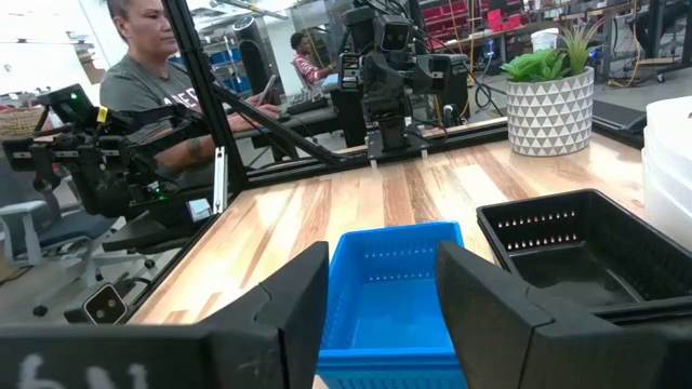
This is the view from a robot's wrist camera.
(1) Forward distance along the gripper's axis, fingertips to the blue basket seen at column 373, row 269? A rough figure will do. Use a full sentence.
Solution: The forward distance from the fingertips along the gripper's axis to the blue basket seen at column 373, row 269 is 21 cm.
(2) How much up-down offset separates the blue basket seen at column 373, row 269 from the TCP's approach line in the tool frame? A rough figure will do. Use a full sentence.
Solution: In the gripper frame, the vertical correction needed to align with the blue basket seen at column 373, row 269 is 14 cm down.
